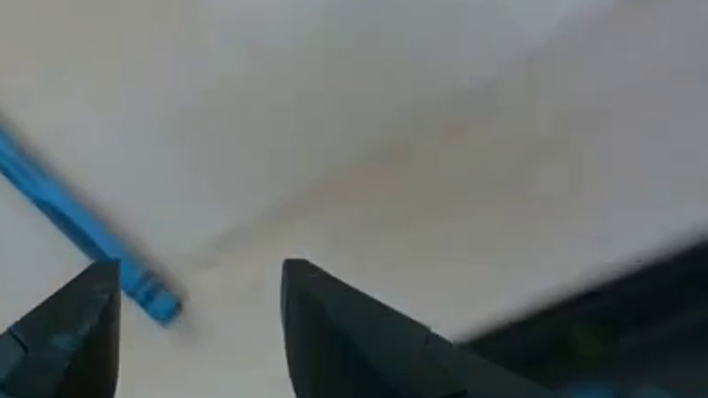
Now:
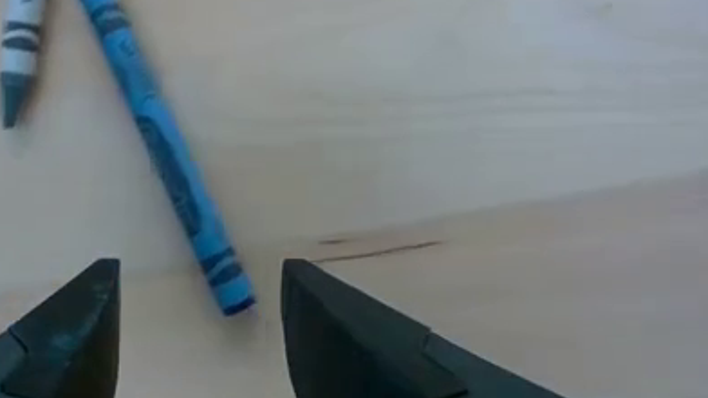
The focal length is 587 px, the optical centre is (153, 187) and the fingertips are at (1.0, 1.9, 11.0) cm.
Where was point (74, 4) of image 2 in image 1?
out of view
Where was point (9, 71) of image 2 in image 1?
out of view
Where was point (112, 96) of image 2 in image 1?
[10, 191]
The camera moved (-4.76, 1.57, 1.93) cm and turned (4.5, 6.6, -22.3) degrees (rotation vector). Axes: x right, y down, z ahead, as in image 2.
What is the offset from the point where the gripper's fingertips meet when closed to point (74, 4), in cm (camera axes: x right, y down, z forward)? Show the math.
In image 1: out of view, so can't triangulate
Depth by eye ≈ 14.0 cm
Right of the camera = (x - centre x) · depth / focal length = (74 - 153) · 14.0 / 587 = -1.9 cm
Down from the camera = (y - centre y) · depth / focal length = (4 - 187) · 14.0 / 587 = -4.4 cm
From the fingertips = (right, down, depth) - fingertips = (-1.9, -4.4, 14.0) - (1.0, 1.9, 11.0) = (-2.9, -6.3, 3.0) cm
Between the fingers? no
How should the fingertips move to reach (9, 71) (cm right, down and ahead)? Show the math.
In image 1: out of view, so can't triangulate
Depth by eye ≈ 13.9 cm
Right of the camera = (x - centre x) · depth / focal length = (9 - 153) · 13.9 / 587 = -3.4 cm
Down from the camera = (y - centre y) · depth / focal length = (71 - 187) · 13.9 / 587 = -2.7 cm
From the fingertips = (right, down, depth) - fingertips = (-3.4, -2.7, 13.9) - (1.0, 1.9, 11.0) = (-4.4, -4.6, 2.9) cm
Between the fingers? no
